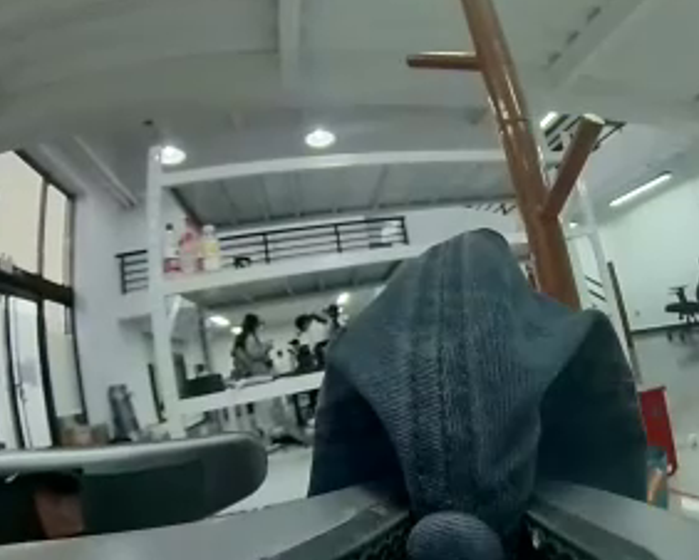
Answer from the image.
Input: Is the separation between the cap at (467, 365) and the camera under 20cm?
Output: yep
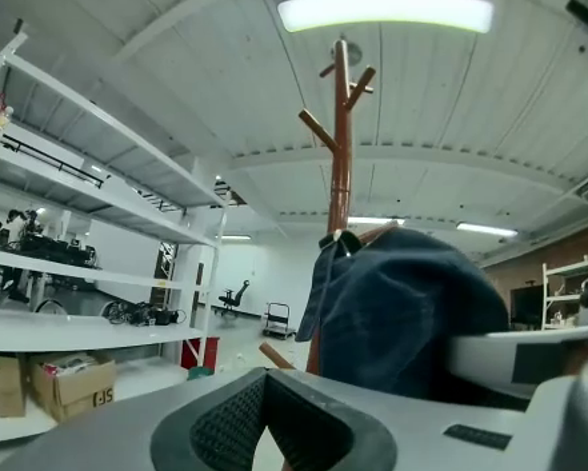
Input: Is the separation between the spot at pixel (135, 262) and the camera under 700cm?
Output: yep
